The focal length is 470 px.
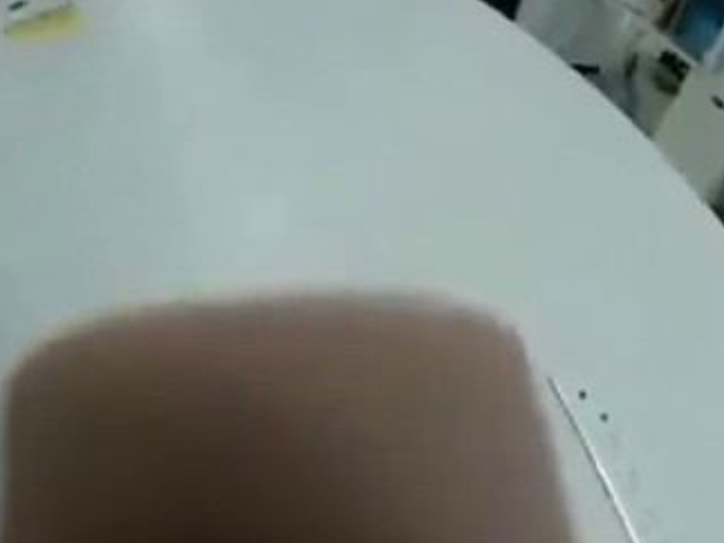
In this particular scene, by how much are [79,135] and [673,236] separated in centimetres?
83.2

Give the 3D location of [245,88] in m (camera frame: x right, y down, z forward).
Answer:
(-0.149, -0.243, 0.582)

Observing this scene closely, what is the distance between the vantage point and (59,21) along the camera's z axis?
63.2 centimetres

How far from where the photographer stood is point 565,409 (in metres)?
0.40

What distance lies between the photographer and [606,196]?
63.0 cm

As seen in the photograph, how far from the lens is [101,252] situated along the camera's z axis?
381 mm

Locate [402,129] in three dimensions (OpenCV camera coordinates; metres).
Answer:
(0.056, -0.184, 0.600)

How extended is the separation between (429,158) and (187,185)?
0.957ft

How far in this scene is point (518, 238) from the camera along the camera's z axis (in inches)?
20.48

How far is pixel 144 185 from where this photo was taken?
1.446ft

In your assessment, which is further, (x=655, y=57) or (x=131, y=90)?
(x=655, y=57)

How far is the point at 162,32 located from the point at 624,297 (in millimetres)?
767

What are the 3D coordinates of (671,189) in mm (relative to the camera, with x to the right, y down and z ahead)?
(559, -137, 709)

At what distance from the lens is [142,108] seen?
1.694 feet

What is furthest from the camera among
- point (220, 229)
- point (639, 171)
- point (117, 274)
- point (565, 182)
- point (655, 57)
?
point (655, 57)

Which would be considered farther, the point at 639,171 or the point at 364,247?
the point at 639,171

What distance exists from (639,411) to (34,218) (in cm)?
63.6

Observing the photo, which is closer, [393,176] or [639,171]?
[393,176]

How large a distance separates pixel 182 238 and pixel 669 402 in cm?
53.4

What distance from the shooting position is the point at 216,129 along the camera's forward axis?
52.0cm

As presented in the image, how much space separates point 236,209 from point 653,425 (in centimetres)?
48.2

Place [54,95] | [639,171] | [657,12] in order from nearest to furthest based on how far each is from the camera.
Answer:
[54,95]
[639,171]
[657,12]

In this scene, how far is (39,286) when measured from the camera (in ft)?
1.12
